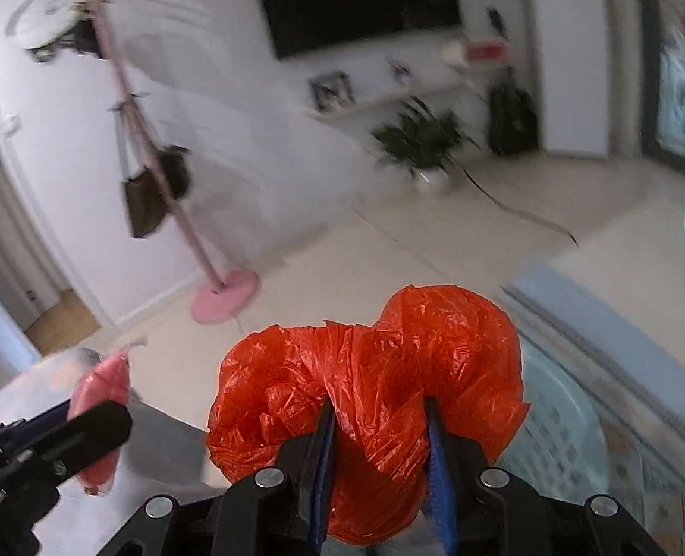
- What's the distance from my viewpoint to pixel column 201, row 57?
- 53.0 inches
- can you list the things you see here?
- there's a red plastic bag, black gripper jaws, a pale green basket, a pink stand with bags hanging on it, a potted plant, a wall shelf and a dark screen on the wall.
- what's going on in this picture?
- a black gripper is holding a crumpled red plastic bag in a room with a light floor and white walls.
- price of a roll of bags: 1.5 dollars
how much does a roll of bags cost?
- 1.5 dollars
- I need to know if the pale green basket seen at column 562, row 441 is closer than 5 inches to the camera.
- no
